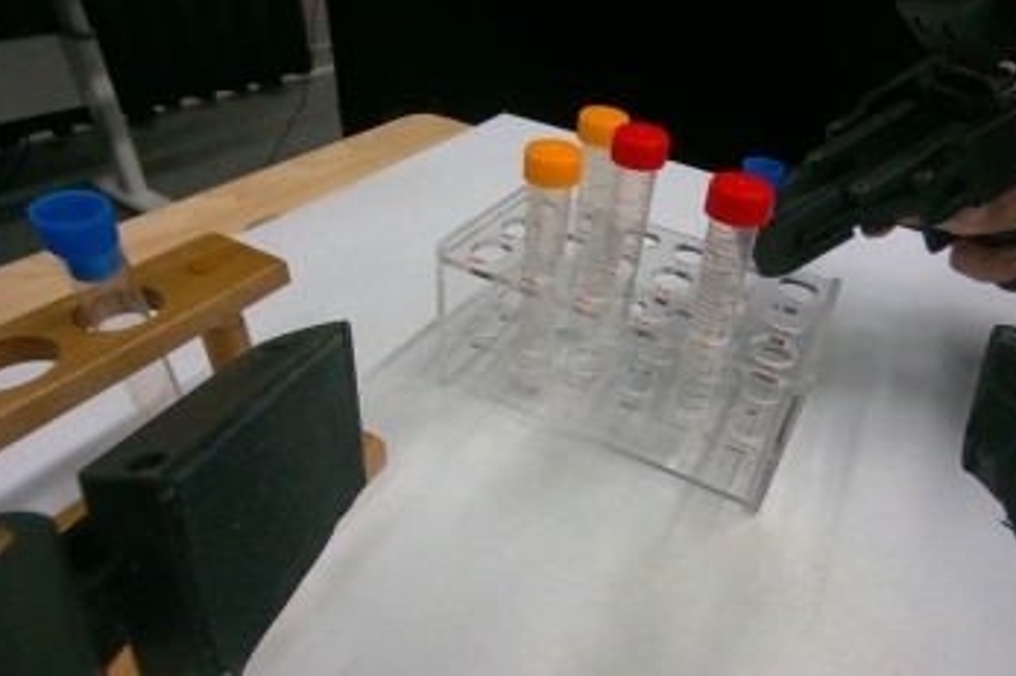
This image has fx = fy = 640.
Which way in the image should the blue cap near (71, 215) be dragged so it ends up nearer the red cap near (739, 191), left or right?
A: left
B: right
B: right

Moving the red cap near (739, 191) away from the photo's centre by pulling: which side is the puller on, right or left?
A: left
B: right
B: right

